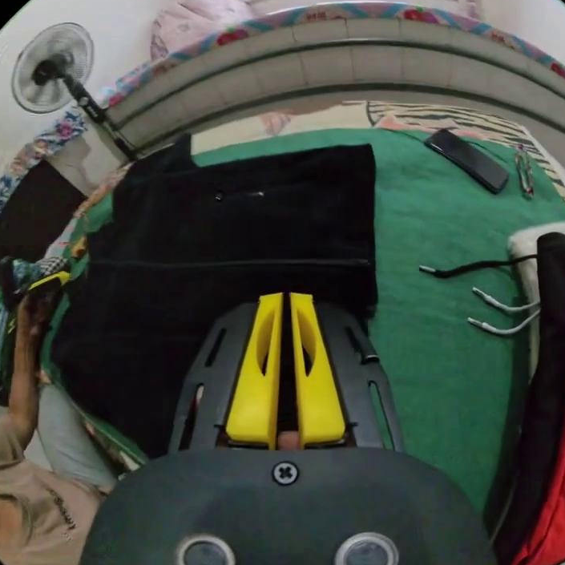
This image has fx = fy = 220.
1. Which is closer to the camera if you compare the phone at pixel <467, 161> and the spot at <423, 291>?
spot at <423, 291>
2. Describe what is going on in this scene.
A gripper with yellow jaws is held over a bed with a green cover, where a dark garment is spread out. Other things lie around it, including a dark phone and some cords at the right. A fan stands at the upper left, and part of a person can be seen at the lower left.
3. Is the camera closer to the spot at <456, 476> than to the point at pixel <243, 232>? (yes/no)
yes
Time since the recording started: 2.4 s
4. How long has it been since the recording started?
It has been 2.4 s since the recording started.
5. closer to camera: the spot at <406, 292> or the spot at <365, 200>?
spot at <406, 292>
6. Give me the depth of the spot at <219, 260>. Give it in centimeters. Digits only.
42.5
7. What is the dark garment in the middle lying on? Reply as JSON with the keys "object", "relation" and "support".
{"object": "dark garment", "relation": "on", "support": "green cover"}
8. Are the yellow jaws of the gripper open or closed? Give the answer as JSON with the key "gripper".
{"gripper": "closed"}
